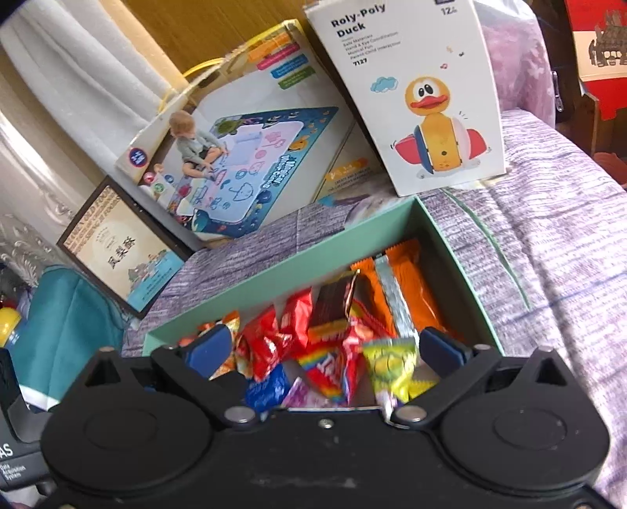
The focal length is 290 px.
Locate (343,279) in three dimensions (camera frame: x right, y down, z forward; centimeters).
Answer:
(1.8, 2.0, 27.1)

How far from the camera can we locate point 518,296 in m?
0.201

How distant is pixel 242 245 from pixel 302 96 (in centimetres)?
23.5

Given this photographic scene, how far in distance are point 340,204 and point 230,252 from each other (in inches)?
7.32

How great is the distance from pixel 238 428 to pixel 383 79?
268 mm

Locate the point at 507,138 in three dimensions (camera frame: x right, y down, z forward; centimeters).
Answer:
(24.0, -15.7, 30.4)

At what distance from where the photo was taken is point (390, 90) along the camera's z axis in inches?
9.01

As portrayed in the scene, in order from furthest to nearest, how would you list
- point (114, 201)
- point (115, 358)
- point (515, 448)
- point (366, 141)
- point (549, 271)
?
point (114, 201) > point (366, 141) > point (549, 271) > point (115, 358) > point (515, 448)

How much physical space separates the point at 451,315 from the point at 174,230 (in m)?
0.445

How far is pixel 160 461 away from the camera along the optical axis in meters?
0.037

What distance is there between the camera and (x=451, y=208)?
288 mm

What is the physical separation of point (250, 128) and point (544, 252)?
0.341 metres

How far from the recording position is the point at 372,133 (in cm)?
27.0

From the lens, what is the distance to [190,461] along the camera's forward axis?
0.039 m

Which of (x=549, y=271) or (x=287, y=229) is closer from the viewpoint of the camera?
(x=549, y=271)

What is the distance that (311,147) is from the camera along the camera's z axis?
347 millimetres

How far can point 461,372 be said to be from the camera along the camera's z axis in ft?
0.230

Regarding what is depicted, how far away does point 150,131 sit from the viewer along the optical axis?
11.84 inches

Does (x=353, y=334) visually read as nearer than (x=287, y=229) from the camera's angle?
Yes

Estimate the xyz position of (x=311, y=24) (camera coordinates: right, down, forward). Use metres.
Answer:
(-0.010, -0.193, 0.183)

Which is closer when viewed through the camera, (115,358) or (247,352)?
(115,358)

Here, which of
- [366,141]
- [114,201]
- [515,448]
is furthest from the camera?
[114,201]

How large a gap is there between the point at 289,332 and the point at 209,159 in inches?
9.54
